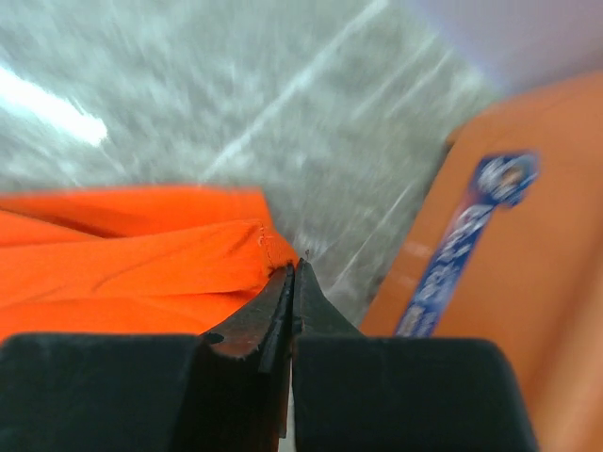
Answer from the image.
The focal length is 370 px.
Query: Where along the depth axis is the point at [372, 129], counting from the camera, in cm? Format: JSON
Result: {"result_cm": 26.3}
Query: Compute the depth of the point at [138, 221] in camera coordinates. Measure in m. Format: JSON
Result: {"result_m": 0.212}
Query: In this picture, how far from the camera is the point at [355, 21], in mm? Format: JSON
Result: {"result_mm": 249}
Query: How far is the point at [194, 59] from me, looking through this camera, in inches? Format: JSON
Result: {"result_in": 8.6}
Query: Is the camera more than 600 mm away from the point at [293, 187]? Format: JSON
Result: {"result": false}
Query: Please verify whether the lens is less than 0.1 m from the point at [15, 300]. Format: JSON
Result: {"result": false}
